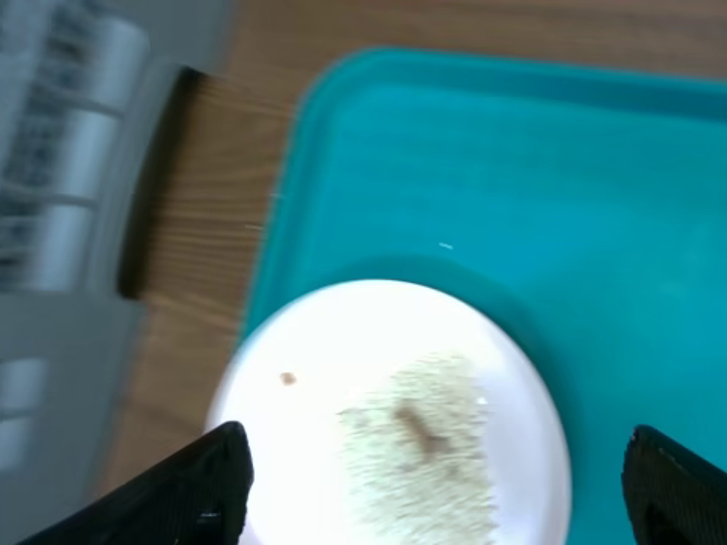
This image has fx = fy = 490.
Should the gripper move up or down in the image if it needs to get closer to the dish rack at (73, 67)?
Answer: up
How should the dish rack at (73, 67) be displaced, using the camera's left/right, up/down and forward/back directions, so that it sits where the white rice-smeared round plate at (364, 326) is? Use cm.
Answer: 14.6 to the right, then 13.3 down, then 1.4 forward
